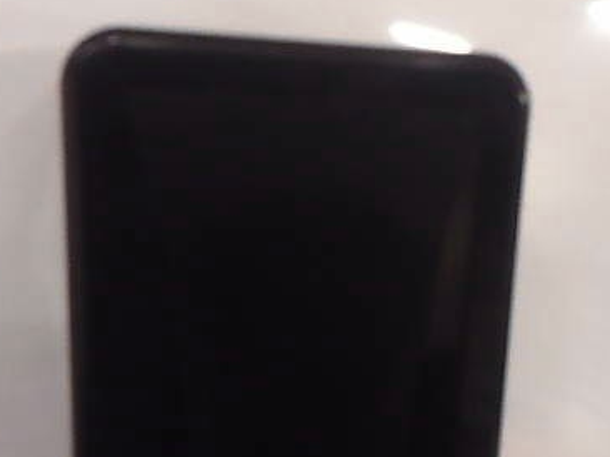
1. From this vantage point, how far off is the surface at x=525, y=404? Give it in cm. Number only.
14.5
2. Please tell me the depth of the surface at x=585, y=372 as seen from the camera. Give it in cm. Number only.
14.8
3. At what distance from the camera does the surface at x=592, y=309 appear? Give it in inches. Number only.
5.7
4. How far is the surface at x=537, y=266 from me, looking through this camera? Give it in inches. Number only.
5.5
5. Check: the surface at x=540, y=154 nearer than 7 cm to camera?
no
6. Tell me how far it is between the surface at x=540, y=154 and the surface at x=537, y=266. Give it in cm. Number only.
2.1
